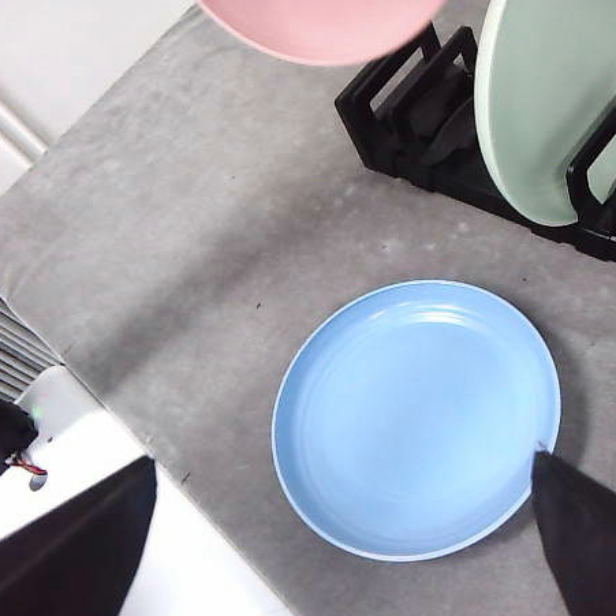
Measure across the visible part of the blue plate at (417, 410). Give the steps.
True span ≈ 19.7 cm
Edge pixels: (348, 550), (481, 290)
Span in the image = √((481 − 348)² + (550 − 290)²) = 292 px
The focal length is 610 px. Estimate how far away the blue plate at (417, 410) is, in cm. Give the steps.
Distance = focal length × true span ÷ span in the image = 610 × 19.7 ÷ 292 = 41.2 cm
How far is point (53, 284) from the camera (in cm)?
68.0
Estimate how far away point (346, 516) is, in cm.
40.4
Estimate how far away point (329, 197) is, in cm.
58.2
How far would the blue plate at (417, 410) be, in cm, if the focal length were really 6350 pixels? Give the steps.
Distance = focal length × true span ÷ span in the image = 6350 × 19.7 ÷ 292 = 428.4 cm
